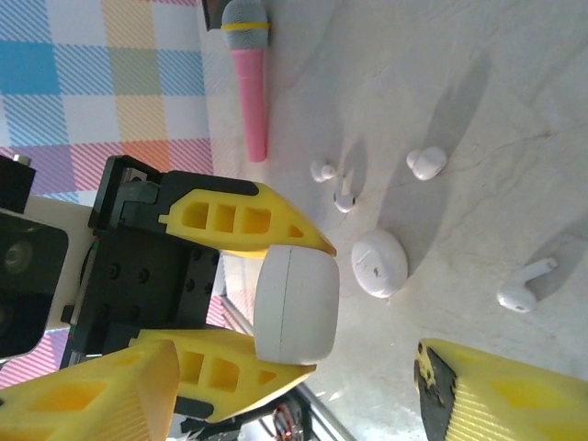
**Question:** To help someone find the wireless bluetooth earbuds @ (517, 294), should I tell them to look right of the pink toy microphone in the image?
**Answer:** yes

**Question:** If this were one lens of a stereo pair, which would show the larger disparity between left and right images: the pink toy microphone or the wireless bluetooth earbuds @ (517, 294)?
**Answer:** the wireless bluetooth earbuds

**Question:** Relative to the gripper in the camera image, which side does the wireless bluetooth earbuds @ (517, 294) occupy, left or right?
**Answer:** right

**Question:** If this image were rotated 180 degrees, which side of the pink toy microphone would the gripper be on, right or left?
**Answer:** left

**Question:** Using a heat-style depth colormap where near is light and far is dark, would the pink toy microphone or the wireless bluetooth earbuds @ (517, 294) be the darker patch? Answer the pink toy microphone or the wireless bluetooth earbuds @ (517, 294).
**Answer:** the pink toy microphone

